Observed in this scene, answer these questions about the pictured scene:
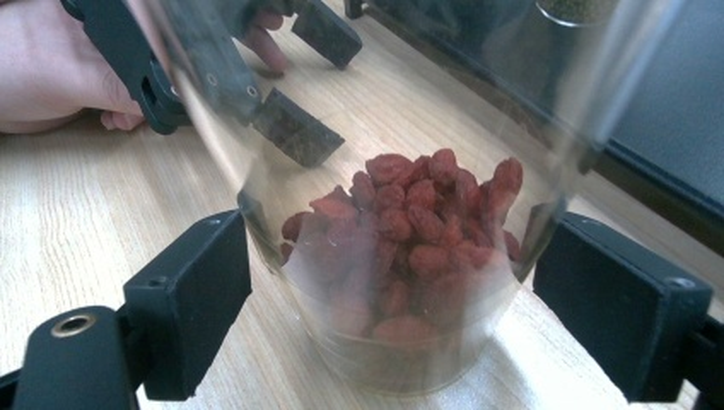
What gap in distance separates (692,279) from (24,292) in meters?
0.214

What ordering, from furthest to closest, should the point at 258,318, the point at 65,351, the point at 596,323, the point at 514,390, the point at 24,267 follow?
the point at 24,267 > the point at 258,318 > the point at 514,390 > the point at 596,323 > the point at 65,351

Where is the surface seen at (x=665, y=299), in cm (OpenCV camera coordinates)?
(4.9, 1.5, 5.9)

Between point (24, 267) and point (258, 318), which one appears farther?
point (24, 267)

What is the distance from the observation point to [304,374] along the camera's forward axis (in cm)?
12.2

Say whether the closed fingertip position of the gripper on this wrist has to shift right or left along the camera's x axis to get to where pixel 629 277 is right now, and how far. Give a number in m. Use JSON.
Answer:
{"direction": "right", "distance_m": 0.038}

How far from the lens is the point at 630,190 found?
0.493 ft

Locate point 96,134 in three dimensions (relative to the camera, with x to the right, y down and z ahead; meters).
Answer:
(-0.154, -0.042, 0.214)

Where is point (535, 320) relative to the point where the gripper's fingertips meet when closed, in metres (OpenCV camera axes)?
(0.051, 0.031, 0.014)

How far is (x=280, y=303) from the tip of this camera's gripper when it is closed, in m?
0.054

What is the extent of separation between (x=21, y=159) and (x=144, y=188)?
87mm

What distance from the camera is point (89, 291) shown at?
14.9 centimetres

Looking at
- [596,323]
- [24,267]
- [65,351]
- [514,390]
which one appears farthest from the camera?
[24,267]

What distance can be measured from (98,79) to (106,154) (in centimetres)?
6.2

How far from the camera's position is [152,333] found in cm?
6.3

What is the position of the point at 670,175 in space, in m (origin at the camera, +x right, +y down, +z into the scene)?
(0.112, -0.011, 0.133)

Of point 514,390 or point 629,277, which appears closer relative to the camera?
point 629,277

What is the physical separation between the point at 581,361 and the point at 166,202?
0.180 meters

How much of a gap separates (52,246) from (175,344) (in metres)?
0.147

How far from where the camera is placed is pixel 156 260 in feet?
0.229

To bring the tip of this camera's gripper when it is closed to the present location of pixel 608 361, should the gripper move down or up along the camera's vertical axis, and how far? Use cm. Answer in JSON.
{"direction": "down", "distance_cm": 2.2}

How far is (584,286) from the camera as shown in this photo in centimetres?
7.5

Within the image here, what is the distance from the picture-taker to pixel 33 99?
0.164 meters

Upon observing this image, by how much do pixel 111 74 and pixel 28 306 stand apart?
0.100 metres

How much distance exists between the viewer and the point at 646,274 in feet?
0.205

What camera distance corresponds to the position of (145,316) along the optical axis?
6.3cm

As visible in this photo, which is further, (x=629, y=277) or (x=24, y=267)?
(x=24, y=267)
